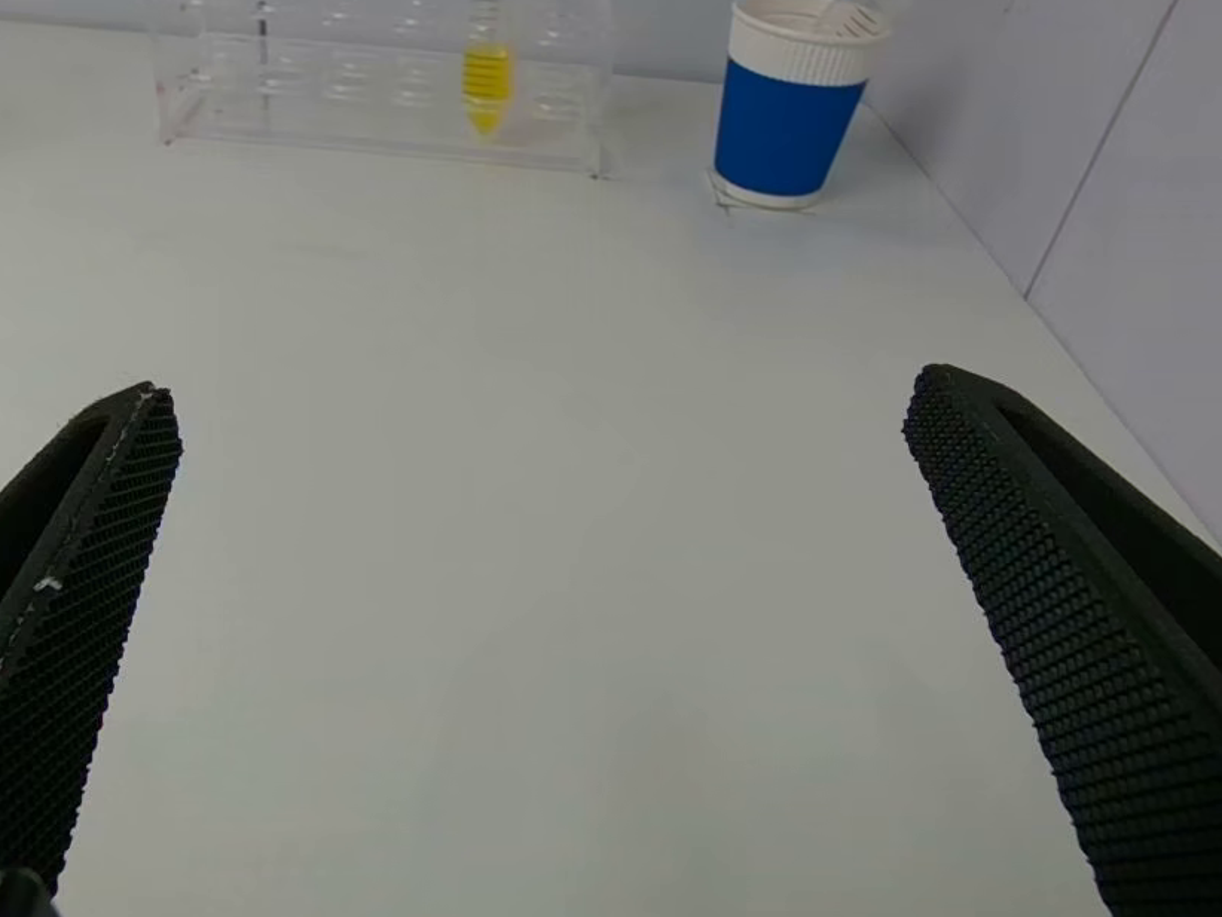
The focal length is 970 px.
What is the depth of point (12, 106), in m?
0.538
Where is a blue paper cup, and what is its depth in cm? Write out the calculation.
Pixel: (794, 66)
Opposite edges: (722, 92), (853, 109)
Apparent span = √((853 − 722)² + (109 − 92)²) = 132 px
Physical span ≈ 6.3 cm
Depth = focal length × physical span / apparent span = 970 × 6.3 / 132 = 46.3 cm
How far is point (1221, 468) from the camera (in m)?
0.328
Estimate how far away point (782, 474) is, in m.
0.335
